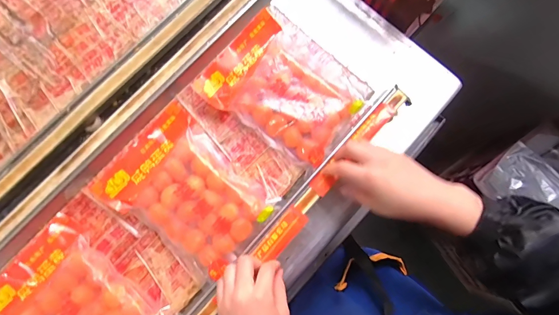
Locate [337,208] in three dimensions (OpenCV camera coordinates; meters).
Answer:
(0.080, 0.070, 0.456)

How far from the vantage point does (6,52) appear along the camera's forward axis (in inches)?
18.05

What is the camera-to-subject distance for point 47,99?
452 millimetres

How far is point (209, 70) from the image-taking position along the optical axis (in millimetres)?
441

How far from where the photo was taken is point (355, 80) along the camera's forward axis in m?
0.468

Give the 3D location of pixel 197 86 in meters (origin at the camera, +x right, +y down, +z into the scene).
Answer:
(-0.106, -0.092, 0.434)

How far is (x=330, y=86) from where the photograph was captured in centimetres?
44.6

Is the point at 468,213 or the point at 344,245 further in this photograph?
the point at 344,245

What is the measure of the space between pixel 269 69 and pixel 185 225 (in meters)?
0.227

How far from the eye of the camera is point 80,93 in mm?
453

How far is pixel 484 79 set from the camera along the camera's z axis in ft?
3.883

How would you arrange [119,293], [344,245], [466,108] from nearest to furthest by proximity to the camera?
[119,293], [344,245], [466,108]

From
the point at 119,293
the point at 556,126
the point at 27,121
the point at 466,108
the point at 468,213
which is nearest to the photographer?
the point at 468,213

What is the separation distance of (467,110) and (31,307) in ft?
4.838

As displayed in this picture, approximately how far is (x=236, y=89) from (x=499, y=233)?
33.7cm

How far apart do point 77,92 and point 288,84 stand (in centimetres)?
28.6

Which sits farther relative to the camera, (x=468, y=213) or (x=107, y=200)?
(x=107, y=200)

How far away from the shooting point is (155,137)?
0.431 metres

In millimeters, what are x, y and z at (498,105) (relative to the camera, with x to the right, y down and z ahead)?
(799, -190, 1220)

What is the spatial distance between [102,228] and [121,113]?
15.1 centimetres

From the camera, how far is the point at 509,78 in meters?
1.096

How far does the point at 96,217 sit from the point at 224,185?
0.569 ft

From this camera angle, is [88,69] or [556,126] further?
[556,126]
